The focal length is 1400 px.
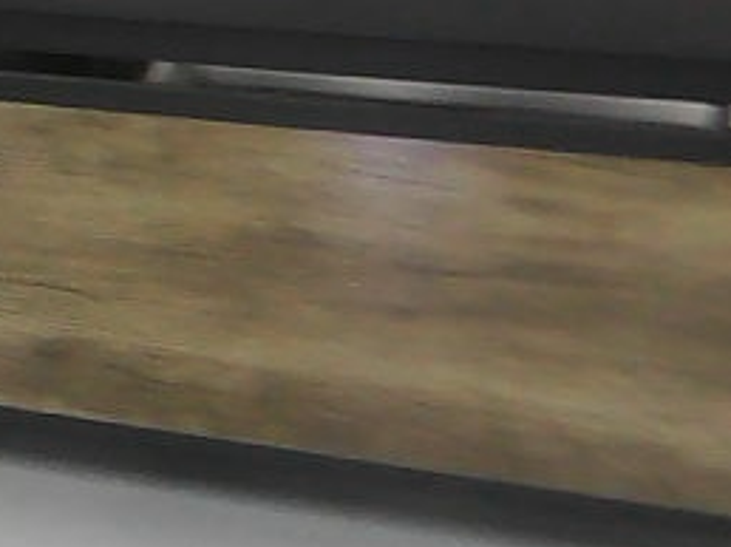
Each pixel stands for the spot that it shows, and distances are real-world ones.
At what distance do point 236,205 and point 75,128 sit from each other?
0.174 metres

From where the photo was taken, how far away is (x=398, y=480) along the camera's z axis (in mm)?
1497

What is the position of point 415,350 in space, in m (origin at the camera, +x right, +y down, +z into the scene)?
(0.048, 0.076, 1.415)

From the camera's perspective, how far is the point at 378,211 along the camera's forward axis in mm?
1344

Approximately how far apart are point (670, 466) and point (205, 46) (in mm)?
626

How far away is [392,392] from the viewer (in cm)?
144.3

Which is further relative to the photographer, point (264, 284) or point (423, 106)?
point (264, 284)

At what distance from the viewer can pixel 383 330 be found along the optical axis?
4.617 feet

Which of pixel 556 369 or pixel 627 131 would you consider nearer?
pixel 627 131

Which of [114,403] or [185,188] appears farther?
[114,403]

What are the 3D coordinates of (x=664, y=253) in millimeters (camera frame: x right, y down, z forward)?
(267, -18, 1330)

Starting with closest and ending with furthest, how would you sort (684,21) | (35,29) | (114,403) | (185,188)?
(684,21), (35,29), (185,188), (114,403)

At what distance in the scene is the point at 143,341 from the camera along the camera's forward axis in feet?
4.765

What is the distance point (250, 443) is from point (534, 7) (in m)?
0.582

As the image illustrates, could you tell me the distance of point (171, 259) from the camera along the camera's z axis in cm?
139.7

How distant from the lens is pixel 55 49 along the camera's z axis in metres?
1.272

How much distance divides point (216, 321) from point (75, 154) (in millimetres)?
226

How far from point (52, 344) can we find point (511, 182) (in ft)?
1.692

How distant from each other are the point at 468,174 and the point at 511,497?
37.3cm

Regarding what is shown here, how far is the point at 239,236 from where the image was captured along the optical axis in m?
1.375

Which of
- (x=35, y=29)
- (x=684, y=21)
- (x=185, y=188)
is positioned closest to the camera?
(x=684, y=21)

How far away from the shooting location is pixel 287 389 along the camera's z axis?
145.9 cm

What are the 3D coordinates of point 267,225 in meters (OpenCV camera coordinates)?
(-0.095, -0.047, 1.364)
